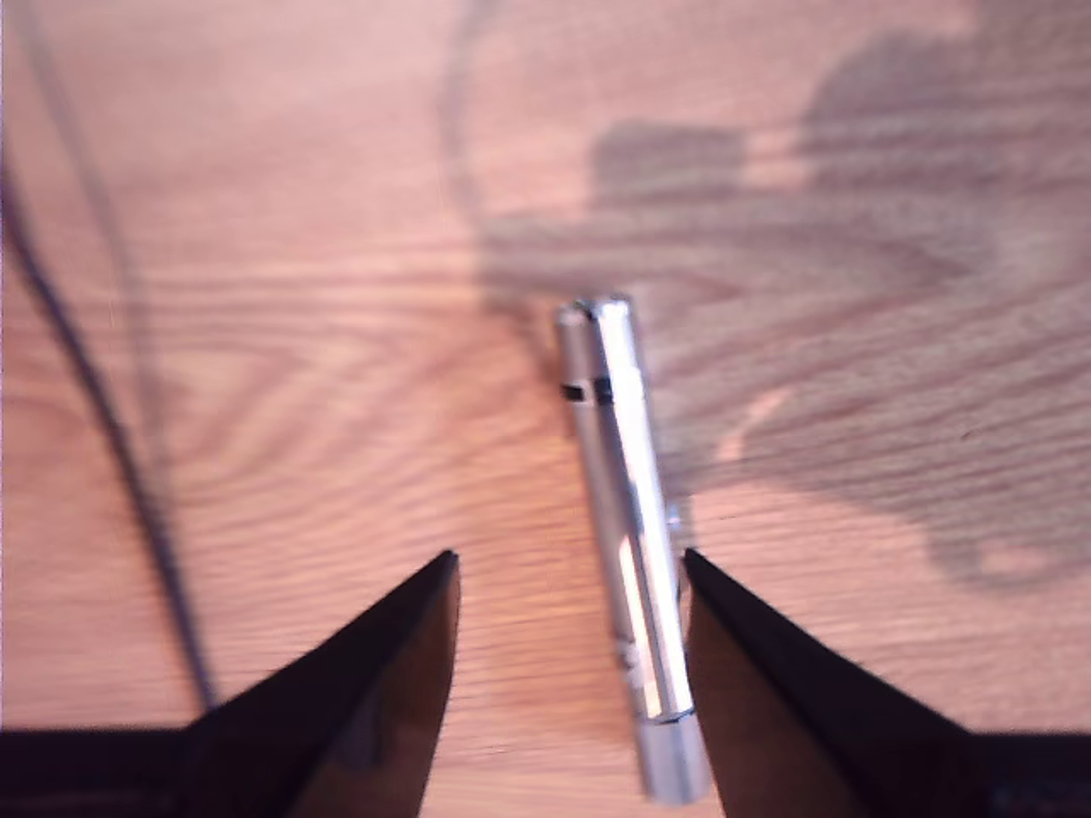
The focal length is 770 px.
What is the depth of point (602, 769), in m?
0.19
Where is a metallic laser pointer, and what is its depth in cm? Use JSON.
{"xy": [597, 328], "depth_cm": 15.2}
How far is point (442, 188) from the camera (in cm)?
16.7
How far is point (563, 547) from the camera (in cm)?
17.8
